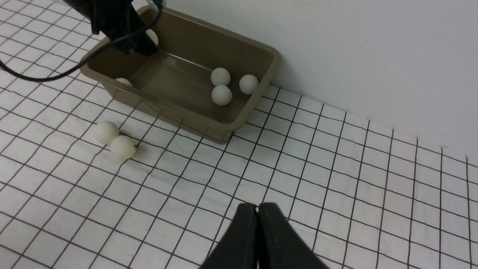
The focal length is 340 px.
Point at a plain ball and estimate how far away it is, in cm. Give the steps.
Pixel: (219, 75)
Edges: (211, 76), (230, 76)
Size in pixels = 230 - 211 = 19 px
True size ≈ 4.0 cm
Depth = focal length × true size / size in pixels = 340 × 4.0 / 19 = 71.6 cm
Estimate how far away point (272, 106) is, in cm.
69.5
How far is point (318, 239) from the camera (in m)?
0.530
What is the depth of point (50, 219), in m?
0.511
